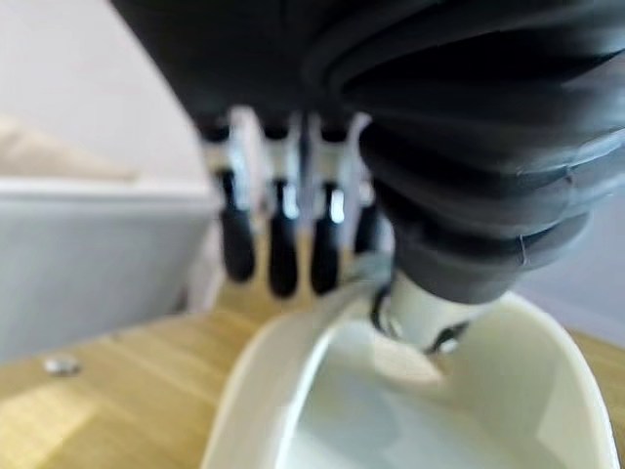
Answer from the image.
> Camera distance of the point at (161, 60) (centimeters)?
about 8.0 centimeters
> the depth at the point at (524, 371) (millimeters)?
about 152 millimeters
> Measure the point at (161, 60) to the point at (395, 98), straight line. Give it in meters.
about 0.063 meters
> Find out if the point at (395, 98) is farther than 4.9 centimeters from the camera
yes
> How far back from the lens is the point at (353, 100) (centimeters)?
about 6.8 centimeters
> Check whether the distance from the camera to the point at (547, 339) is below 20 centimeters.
yes
